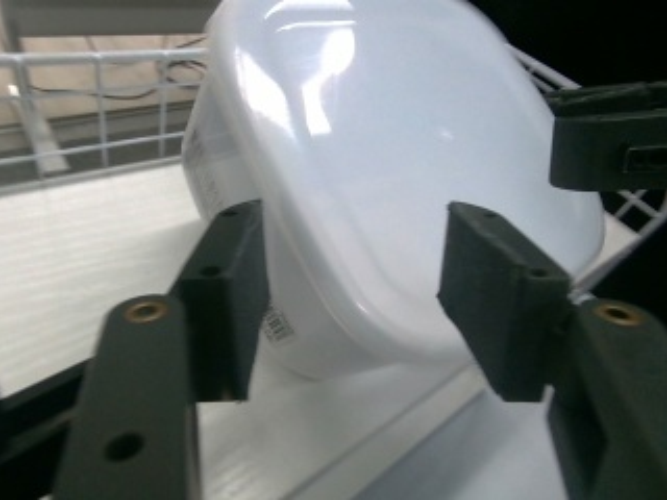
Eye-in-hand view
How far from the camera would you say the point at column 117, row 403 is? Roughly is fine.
Approx. 6 cm

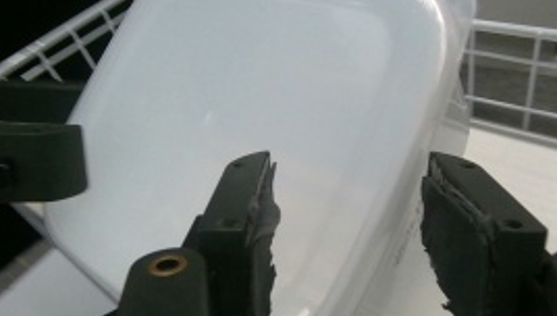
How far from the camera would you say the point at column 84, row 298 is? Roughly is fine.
Approx. 46 cm

